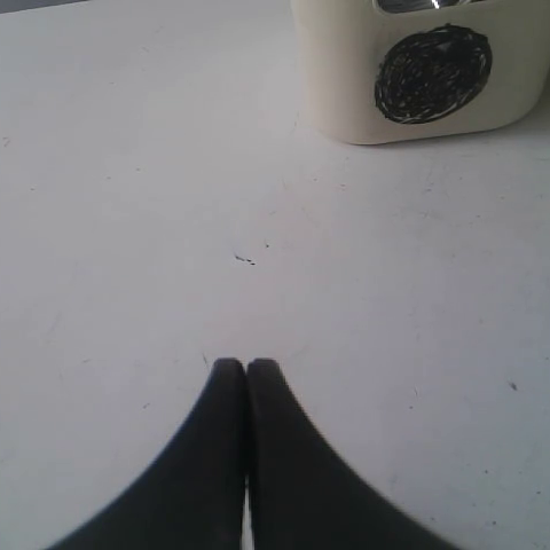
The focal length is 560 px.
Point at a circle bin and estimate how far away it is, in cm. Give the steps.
Location: (454, 69)
Opposite edges: (304, 72), (548, 72)
Apparent size = 548 - 304 = 244 px
Physical size ≈ 14.7 cm
Depth = focal length · physical size / apparent size = 560 · 14.7 / 244 = 33.7 cm
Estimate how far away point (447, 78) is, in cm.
33.7
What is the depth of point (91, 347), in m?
0.295
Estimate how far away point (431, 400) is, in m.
0.246
